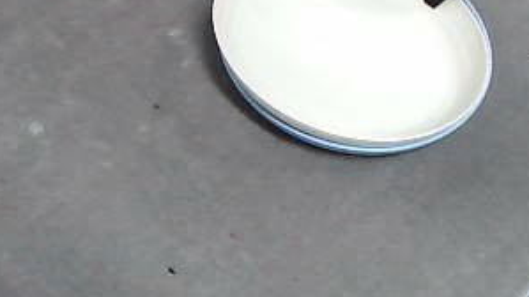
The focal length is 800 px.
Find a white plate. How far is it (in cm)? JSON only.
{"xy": [333, 46], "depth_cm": 58.6}
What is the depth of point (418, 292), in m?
0.488
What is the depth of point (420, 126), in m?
0.543
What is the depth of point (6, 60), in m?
0.559
